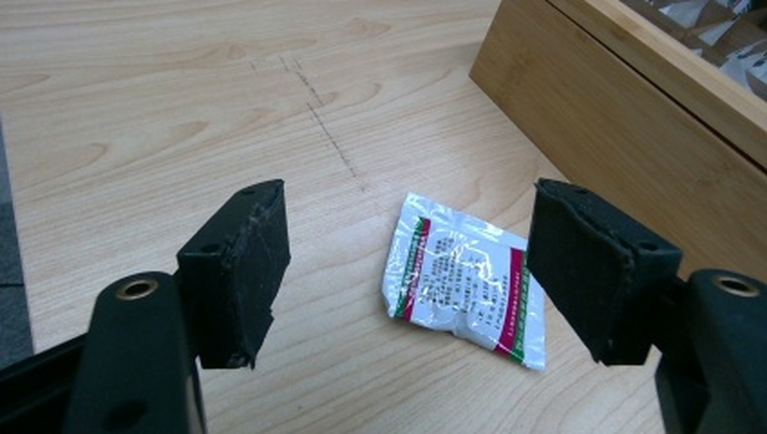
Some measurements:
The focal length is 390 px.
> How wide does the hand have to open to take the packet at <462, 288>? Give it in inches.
3.1 inches, roughly.
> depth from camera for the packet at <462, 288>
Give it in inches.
It's roughly 7.1 inches from the lens.
